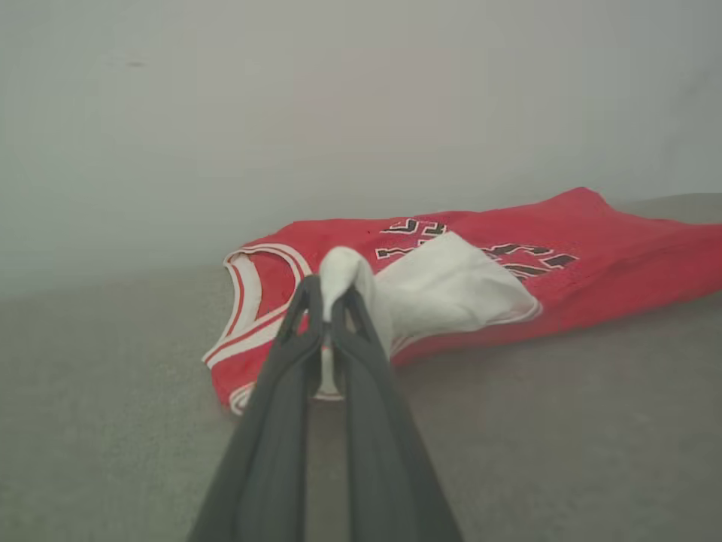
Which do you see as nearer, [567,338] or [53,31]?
[567,338]

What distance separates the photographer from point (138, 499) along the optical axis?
17.5cm

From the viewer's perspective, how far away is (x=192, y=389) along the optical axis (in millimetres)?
229

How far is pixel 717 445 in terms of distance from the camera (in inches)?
8.14

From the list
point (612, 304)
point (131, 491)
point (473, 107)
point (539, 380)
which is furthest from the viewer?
point (473, 107)

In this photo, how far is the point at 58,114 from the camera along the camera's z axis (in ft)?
1.19

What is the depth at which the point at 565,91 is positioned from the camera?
0.52 m

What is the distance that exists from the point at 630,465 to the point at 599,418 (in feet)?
0.09

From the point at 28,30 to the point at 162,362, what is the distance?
1.184 feet

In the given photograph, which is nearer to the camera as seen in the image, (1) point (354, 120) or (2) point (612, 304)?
(2) point (612, 304)

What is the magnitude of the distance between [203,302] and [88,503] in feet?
0.53

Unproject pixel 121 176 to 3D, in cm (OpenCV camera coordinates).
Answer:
(-28.8, -11.4, 41.8)

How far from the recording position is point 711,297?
31.3cm

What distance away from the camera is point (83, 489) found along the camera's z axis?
177 mm

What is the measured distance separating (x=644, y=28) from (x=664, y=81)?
0.10 metres

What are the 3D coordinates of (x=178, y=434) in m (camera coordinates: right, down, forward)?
(-0.103, 0.093, 0.203)

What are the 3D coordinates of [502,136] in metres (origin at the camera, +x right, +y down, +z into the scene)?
(0.203, -0.194, 0.529)

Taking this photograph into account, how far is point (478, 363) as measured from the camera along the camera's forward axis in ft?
0.82

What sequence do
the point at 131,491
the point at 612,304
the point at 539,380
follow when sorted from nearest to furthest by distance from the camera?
the point at 131,491 → the point at 539,380 → the point at 612,304

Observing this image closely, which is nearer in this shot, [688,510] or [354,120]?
[688,510]

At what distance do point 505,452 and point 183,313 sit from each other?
0.814 ft

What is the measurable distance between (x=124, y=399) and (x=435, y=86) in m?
0.47

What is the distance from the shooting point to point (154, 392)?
0.743 ft
